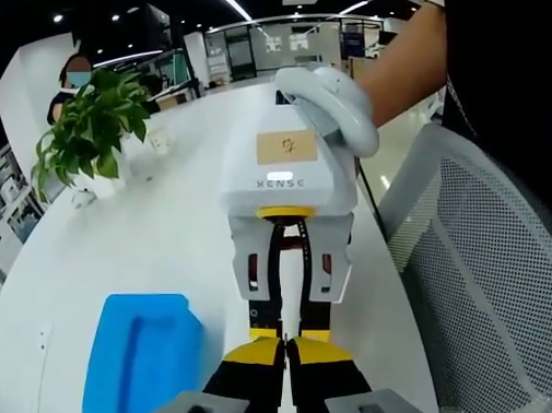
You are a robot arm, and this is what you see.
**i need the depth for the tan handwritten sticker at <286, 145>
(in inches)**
3.5

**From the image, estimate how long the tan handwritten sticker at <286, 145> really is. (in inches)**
1.0

